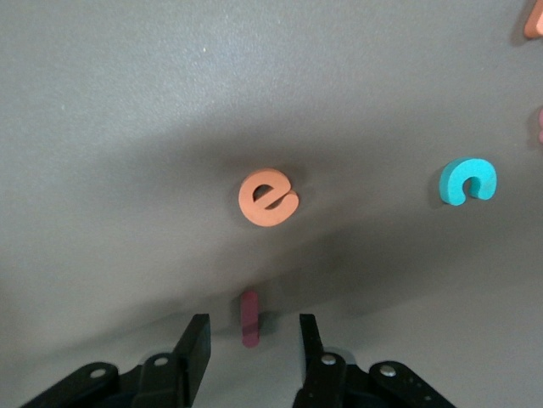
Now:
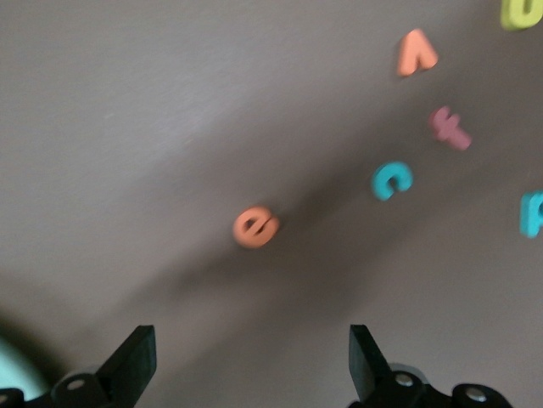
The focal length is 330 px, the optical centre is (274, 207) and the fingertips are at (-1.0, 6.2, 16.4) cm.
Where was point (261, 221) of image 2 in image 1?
[276, 193]
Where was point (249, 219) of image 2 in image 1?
[261, 186]
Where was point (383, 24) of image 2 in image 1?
out of view
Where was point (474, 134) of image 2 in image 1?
out of view
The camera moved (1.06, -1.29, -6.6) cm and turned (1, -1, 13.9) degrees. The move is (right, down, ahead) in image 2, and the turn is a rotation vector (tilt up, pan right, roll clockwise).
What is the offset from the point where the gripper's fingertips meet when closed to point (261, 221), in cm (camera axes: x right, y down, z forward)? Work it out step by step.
In image 1: (276, 193)
Lens distortion: small
Without the rotation = (276, 193) rotated by (-1, 1, -13.9) degrees = (279, 198)
Disparity in y = 198 − 221 = -23 px
Pixels from centre = 198 − 207 = -9 px
Depth = (focal length × move down − pixels from centre × move ahead) / disparity = (330 × (-1.29) − (-9) × (-6.6)) / (-23) = (-425.7 − 59.4) / (-23) = -485.1 / (-23) = 21.1 cm
Right of the camera = (x − centre x) × depth / focal length = (261 − 274) × 21.1 / 330 = -0.8 cm
Down from the camera = (y − centre y) × depth / focal length = (221 − 207) × 21.1 / 330 = 0.9 cm
Offset = (right, down, depth) − fingertips = (-0.8, 0.9, 21.1) − (-1.0, 6.2, 16.4) = (0.2, -5.3, 4.7) cm
Between the fingers? no
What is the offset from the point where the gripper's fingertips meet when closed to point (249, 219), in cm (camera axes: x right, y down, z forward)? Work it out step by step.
In image 1: (261, 186)
Lens distortion: small
Without the rotation = (261, 186) rotated by (-1, 1, -13.9) degrees = (263, 195)
Disparity in y = 195 − 219 = -24 px
Pixels from centre = 195 − 207 = -12 px
Depth = (focal length × move down − pixels from centre × move ahead) / disparity = (330 × (-1.29) − (-12) × (-6.6)) / (-24) = (-425.7 − 79.2) / (-24) = -504.9 / (-24) = 21.0 cm
Right of the camera = (x − centre x) × depth / focal length = (249 − 274) × 21.0 / 330 = -1.6 cm
Down from the camera = (y − centre y) × depth / focal length = (219 − 207) × 21.0 / 330 = 0.8 cm
Offset = (right, down, depth) − fingertips = (-1.6, 0.8, 21.0) − (-1.0, 6.2, 16.4) = (-0.6, -5.4, 4.6) cm
Between the fingers? no
